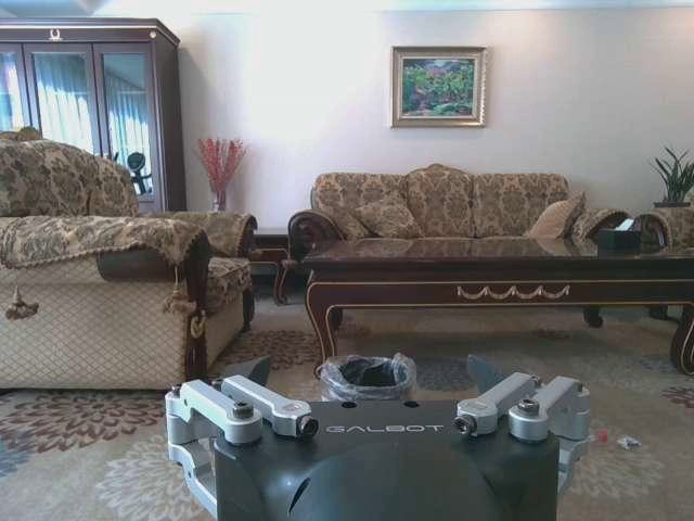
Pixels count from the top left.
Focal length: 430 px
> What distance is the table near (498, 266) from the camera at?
The camera is 168cm from the table near (498, 266).
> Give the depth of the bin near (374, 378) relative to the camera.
I'd say 127cm.
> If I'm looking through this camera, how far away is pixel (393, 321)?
Looks like 263cm.
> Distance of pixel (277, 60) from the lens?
Close to 357cm.
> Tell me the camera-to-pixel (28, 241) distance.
The depth is 134cm.
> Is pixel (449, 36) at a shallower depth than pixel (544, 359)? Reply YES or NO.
NO.
